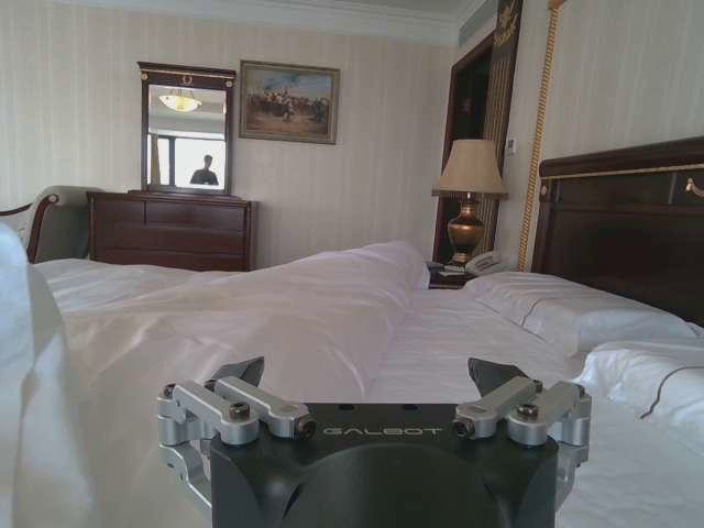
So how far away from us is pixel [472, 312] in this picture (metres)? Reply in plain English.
Roughly 1.55 metres from the viewpoint.
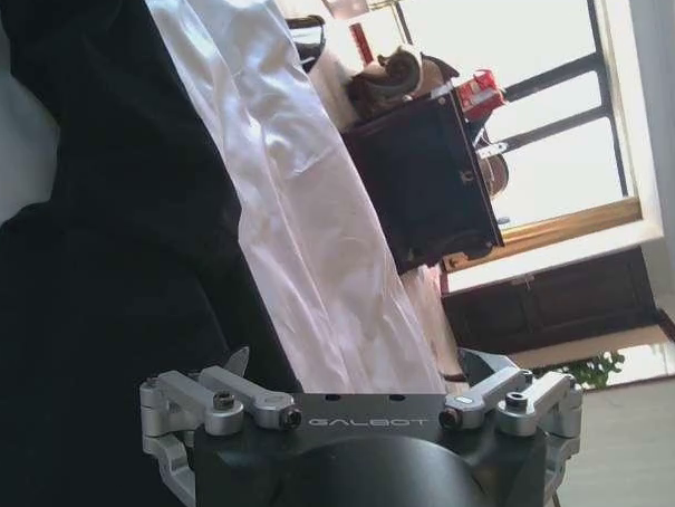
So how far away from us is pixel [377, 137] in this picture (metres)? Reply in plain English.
Roughly 3.05 metres from the viewpoint.
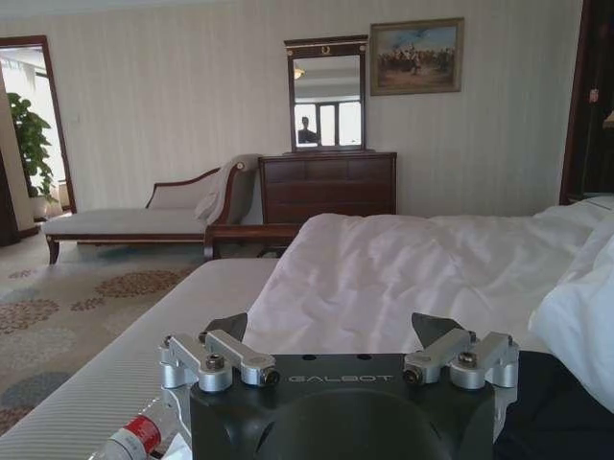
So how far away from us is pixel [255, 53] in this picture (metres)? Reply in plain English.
Roughly 3.49 metres from the viewpoint.
